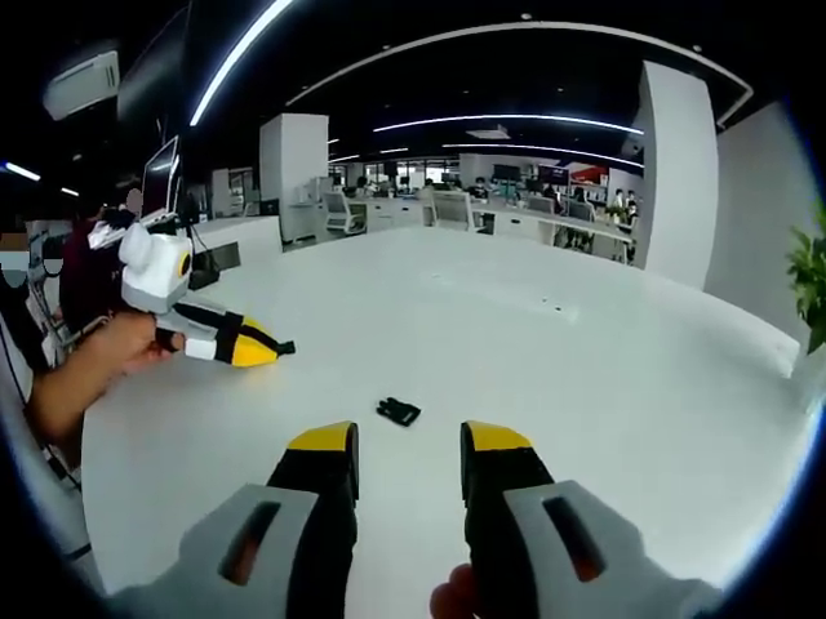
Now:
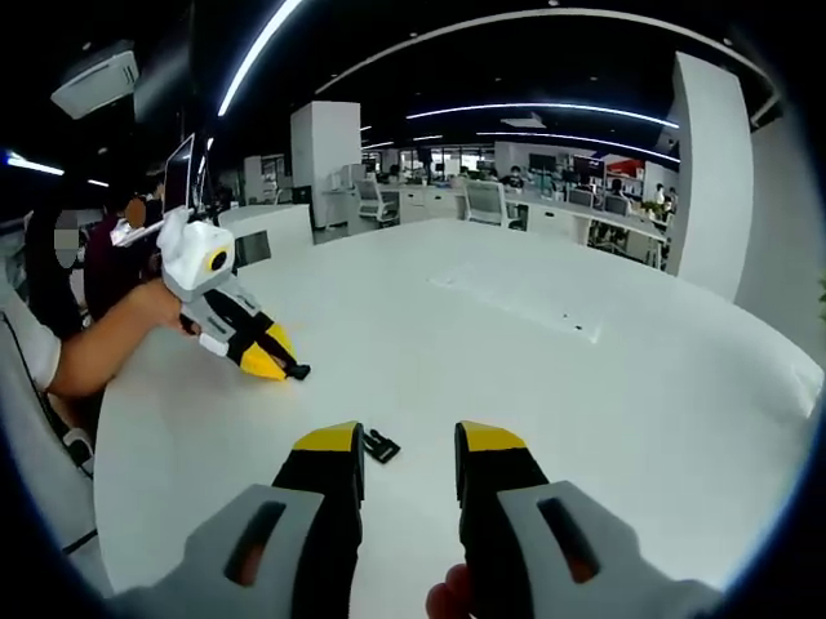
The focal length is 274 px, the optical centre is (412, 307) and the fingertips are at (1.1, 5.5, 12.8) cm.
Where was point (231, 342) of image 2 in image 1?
[218, 339]
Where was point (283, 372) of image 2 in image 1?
[274, 352]
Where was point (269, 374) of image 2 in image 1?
[258, 361]
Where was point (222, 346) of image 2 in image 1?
[210, 345]
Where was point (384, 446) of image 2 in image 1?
[404, 410]
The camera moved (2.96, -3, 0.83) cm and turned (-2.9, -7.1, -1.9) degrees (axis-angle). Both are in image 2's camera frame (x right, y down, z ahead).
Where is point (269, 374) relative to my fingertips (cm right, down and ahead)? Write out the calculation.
Match in image 1: (258, 361)
Lens distortion: noticeable, but triangulation still works here
Corrected for the turn = (258, 361) rotated by (2.9, 7.1, 1.9) degrees = (300, 340)
Disparity in y = 340 − 374 = -34 px
Pixels from centre = 340 − 307 = 33 px
Depth = (focal length × move down − pixels from centre × move ahead) / disparity = (274 × (-3) − 33 × 0.83) / (-34) = (-822 − 27.39) / (-34) = -849.39 / (-34) = 25.0 cm
Right of the camera ≈ -14.8 cm
Down from the camera ≈ 7.0 cm
Offset = (right, down, depth) − fingertips = (-14.8, 7.0, 25.0) − (1.1, 5.5, 12.8) = (-15.9, 1.5, 12.2) cm
Between the fingers? no
